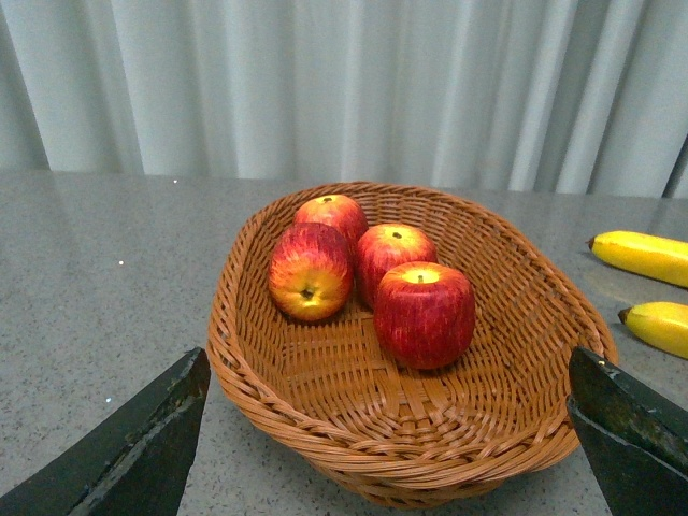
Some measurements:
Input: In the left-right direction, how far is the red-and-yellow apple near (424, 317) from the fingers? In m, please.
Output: right by 0.040
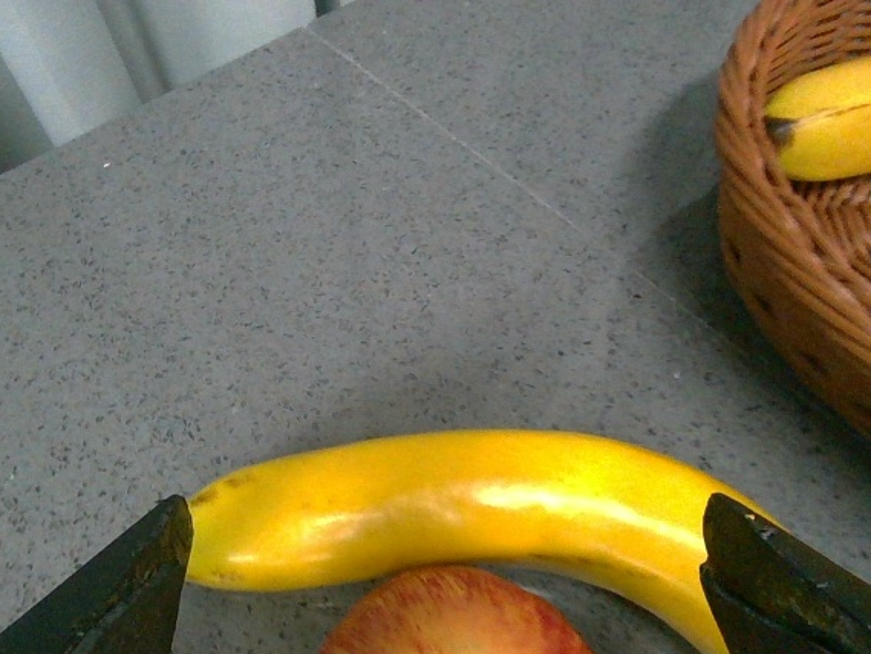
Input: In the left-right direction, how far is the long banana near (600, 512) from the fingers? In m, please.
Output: right by 0.041
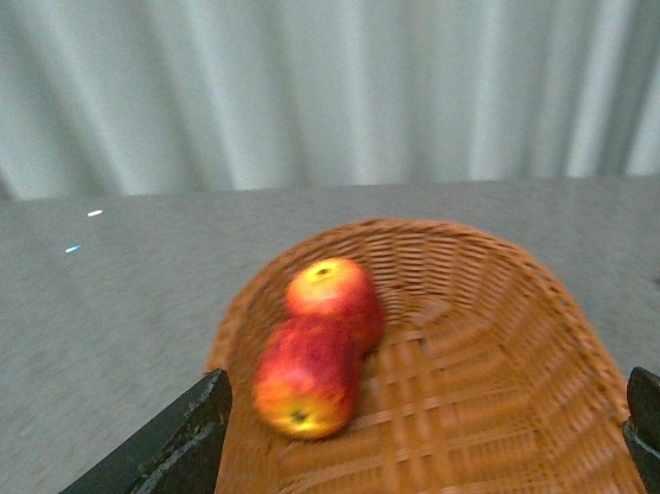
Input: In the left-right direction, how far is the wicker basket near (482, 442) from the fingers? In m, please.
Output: right by 0.049
